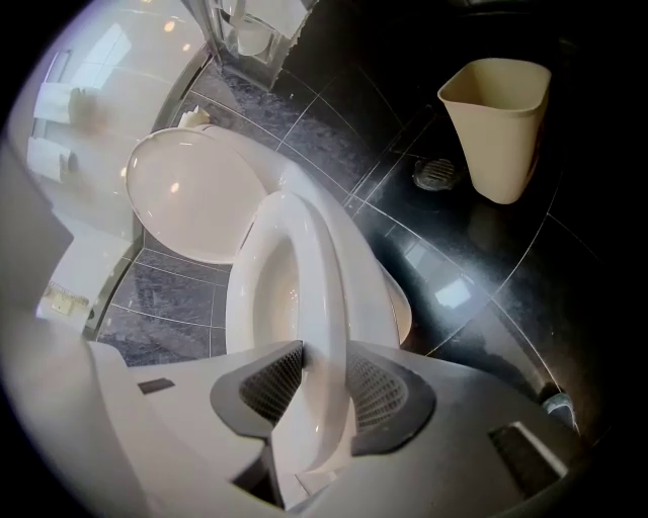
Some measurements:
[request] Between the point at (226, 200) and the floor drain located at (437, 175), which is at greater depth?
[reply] I think the floor drain located at (437, 175).
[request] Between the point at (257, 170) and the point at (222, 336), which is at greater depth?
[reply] I think the point at (222, 336).
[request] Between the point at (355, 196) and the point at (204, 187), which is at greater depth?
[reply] I think the point at (355, 196).
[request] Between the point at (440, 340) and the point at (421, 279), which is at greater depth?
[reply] I think the point at (421, 279).
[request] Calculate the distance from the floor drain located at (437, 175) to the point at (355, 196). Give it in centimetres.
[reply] Around 37.4 cm, point to point.
